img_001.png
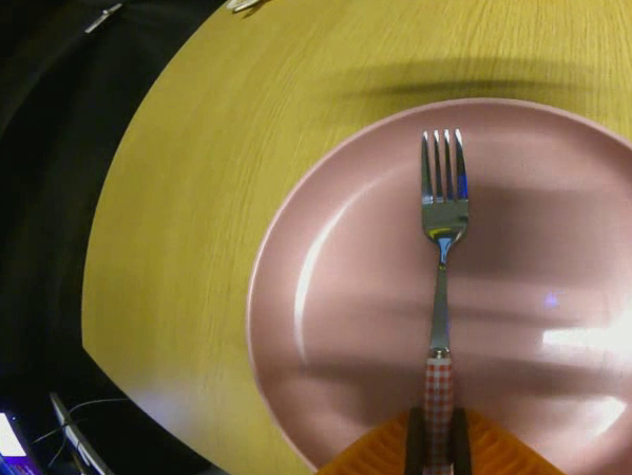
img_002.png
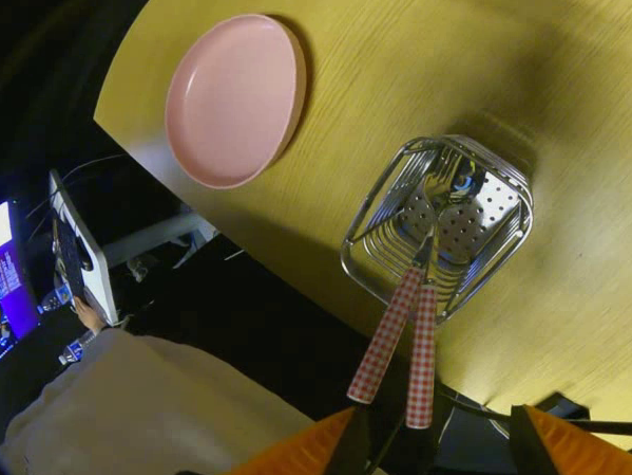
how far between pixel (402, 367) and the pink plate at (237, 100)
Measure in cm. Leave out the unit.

36.6

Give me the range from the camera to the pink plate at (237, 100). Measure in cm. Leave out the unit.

32.6

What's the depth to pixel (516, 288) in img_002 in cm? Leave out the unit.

23.7

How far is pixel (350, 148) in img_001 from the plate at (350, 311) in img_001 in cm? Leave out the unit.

8.6

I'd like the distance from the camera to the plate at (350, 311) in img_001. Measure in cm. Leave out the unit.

15.9

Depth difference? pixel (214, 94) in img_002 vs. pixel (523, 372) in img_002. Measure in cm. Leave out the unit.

8.4

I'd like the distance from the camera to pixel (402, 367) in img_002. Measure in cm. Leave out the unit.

33.8

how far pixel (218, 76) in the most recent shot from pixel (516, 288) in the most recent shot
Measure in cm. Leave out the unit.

38.3

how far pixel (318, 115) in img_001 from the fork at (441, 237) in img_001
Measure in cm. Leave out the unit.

12.4

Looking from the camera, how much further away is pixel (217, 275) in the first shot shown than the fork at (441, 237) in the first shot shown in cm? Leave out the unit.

8.3

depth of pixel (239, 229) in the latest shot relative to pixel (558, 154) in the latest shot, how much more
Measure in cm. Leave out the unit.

20.4

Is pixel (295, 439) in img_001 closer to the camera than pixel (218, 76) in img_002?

yes

